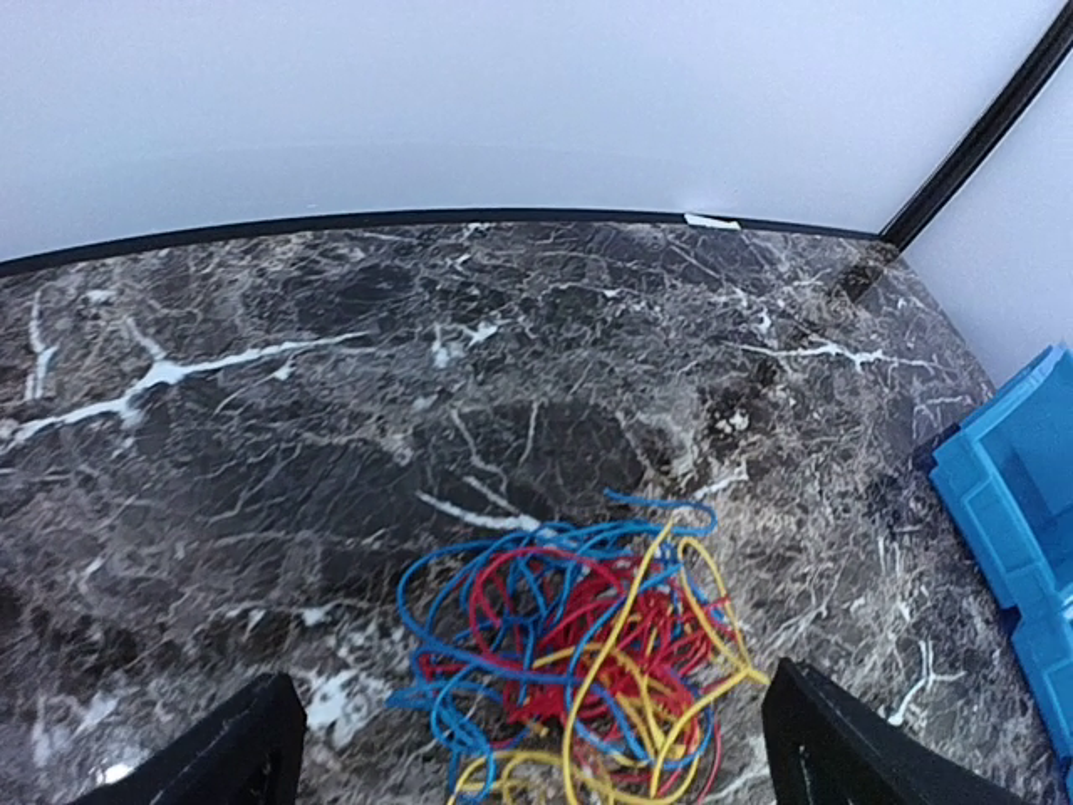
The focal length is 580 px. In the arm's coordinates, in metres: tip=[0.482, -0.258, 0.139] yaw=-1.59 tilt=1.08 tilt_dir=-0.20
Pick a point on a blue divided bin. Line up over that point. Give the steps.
Blue divided bin: at (984, 482)
Where the gripper would land: (428, 737)
Error right in the picture ≈ 0.356 m
Error up in the picture ≈ 0.125 m
Picture right, in the arm's axes = (cos(yaw), sin(yaw)) = (cos(-1.59), sin(-1.59)) = (-0.019, -1.000)
Picture up, in the arm's axes = (-sin(yaw), cos(yaw)) = (1.000, -0.019)
Move = error right × picture right + error up × picture up = 0.356 × (-0.019, -1.000) + 0.125 × (1.000, -0.019) = (0.118, -0.358) m
New position = tip + move = (0.482, -0.258) + (0.118, -0.358) = (0.600, -0.616) m
Length of the move = √(0.118² + (-0.358)²) = 0.377 m
Already lined up (within 0.02 m)? 0.377 ≥ 0.02, so no
